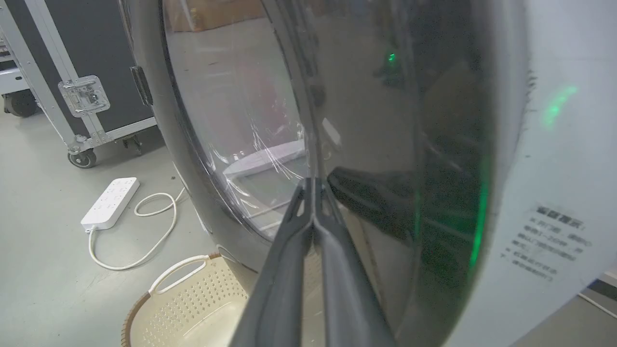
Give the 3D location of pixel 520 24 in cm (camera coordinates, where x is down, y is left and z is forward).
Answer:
(-6.6, -9.5, 9.9)

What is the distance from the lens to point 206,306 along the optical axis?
1.706 feet

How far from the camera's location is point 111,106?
89.3cm

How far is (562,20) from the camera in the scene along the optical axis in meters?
0.088

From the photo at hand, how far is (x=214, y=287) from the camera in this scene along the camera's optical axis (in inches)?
20.38

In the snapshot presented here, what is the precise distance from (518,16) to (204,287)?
601 mm

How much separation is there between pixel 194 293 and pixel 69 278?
1.372ft

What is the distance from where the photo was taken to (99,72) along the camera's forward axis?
2.690 ft

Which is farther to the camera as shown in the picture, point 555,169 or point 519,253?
point 519,253

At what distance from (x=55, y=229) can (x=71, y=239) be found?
0.099 metres

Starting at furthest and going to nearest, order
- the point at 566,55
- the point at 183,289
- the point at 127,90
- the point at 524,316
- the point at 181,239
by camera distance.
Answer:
the point at 127,90, the point at 181,239, the point at 183,289, the point at 524,316, the point at 566,55

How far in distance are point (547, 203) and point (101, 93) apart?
3.923ft

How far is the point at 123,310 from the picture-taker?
53.7cm

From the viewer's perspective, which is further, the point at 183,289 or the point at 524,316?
the point at 183,289

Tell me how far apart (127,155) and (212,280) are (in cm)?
94.5

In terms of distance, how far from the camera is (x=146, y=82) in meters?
0.343

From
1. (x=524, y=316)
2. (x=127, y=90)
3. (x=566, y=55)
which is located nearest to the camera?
(x=566, y=55)

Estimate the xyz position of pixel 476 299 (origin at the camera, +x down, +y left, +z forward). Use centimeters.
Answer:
(9.6, -12.8, 17.2)

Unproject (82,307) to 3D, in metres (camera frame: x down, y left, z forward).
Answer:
(0.330, 0.544, 0.538)

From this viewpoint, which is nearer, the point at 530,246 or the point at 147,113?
the point at 530,246

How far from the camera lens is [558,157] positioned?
4.23 inches

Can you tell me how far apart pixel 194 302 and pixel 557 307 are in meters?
0.571

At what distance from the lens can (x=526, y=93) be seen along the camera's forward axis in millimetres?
107
